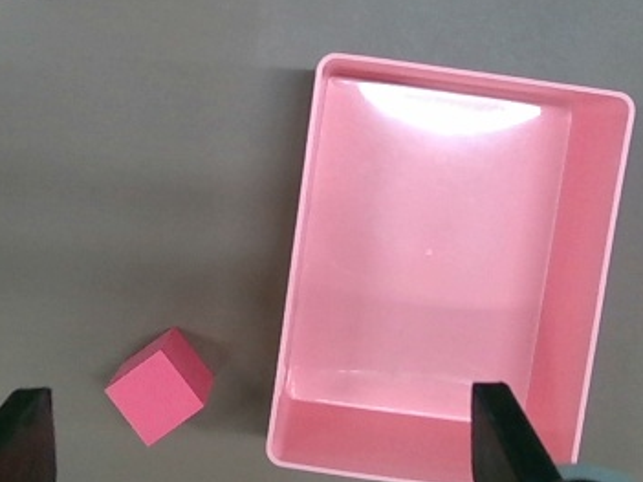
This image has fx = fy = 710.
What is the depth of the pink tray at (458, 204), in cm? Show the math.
Physical size ≈ 25.3 cm
Edge pixels: (294, 257), (601, 300)
Size in the image = √((601 - 294)² + (300 - 257)²) = 310 px
Distance from the camera = focal length × physical size / size in the image = 710 × 25.3 / 310 = 57.9 cm
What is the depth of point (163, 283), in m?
0.639
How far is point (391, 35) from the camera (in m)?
0.622
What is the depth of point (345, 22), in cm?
62.2
